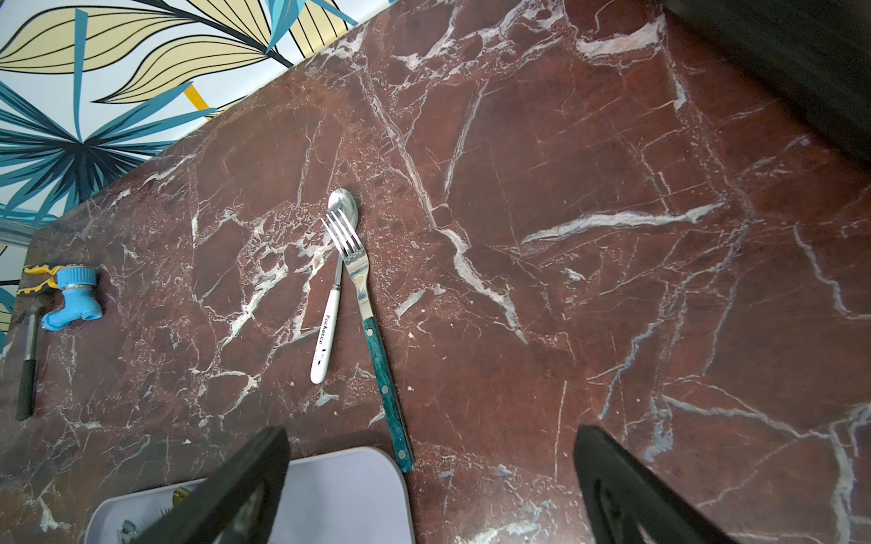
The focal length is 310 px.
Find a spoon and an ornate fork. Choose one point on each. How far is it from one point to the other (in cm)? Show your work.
Spoon: at (340, 201), depth ≈ 30.6 cm
Ornate fork: at (340, 229), depth ≈ 29.8 cm
Difference across the image ≈ 2.8 cm
Depth difference = 30.6 − 29.8 = 0.8 cm
Straight-line distance = √(difference across the image² + depth difference²) = √(2.8² + 0.8²) = 2.9 cm
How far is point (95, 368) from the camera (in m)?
0.412
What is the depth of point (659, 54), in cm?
24.5
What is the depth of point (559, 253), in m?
0.236
